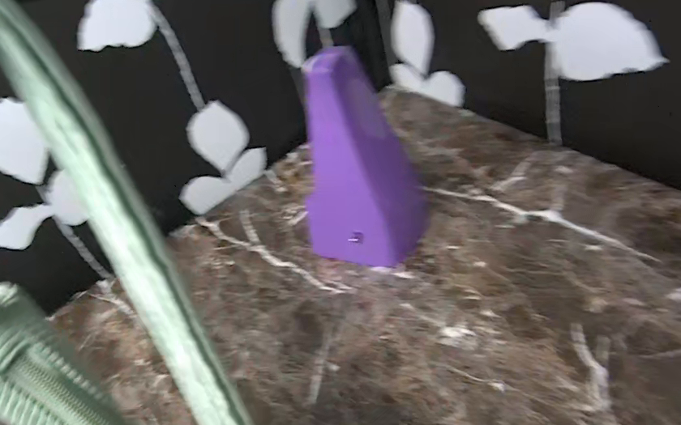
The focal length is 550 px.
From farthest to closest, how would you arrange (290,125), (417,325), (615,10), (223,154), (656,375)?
(290,125), (223,154), (615,10), (417,325), (656,375)

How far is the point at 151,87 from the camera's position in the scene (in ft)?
2.334

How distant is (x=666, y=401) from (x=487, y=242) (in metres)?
0.207

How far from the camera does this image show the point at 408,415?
1.489 feet

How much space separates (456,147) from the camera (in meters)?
0.718

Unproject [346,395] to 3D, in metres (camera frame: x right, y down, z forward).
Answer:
(0.005, 0.155, 0.483)

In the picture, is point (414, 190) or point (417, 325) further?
point (414, 190)

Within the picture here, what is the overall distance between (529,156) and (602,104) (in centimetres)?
8.2

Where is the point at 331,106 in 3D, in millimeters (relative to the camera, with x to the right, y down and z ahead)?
(-13, -85, 518)

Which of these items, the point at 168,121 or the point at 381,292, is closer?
the point at 381,292

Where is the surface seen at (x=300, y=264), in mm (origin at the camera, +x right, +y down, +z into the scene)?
(-49, 57, 630)

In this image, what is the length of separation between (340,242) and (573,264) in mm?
215

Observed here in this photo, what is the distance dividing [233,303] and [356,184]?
0.623 feet

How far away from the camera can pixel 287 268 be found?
2.071ft

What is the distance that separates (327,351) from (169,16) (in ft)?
1.455

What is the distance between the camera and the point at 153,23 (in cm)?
69.0

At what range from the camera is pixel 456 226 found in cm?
61.6

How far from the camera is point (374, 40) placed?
864mm

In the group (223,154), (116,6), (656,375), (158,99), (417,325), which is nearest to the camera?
(656,375)

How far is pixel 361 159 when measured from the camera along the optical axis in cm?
53.9

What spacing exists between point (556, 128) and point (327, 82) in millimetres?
297

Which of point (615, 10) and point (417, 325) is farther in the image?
point (615, 10)

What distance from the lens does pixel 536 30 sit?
25.40 inches
